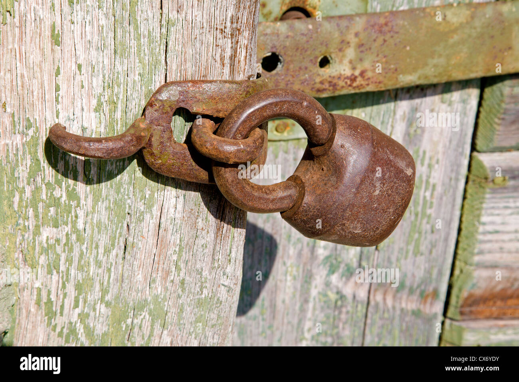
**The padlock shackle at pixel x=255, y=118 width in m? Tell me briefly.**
Just about 0.067 m.

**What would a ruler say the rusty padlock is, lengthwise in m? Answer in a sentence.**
It comes to about 0.111 m.

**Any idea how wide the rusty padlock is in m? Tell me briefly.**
About 0.068 m.

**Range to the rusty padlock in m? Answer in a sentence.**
The rusty padlock sits about 0.355 m away.

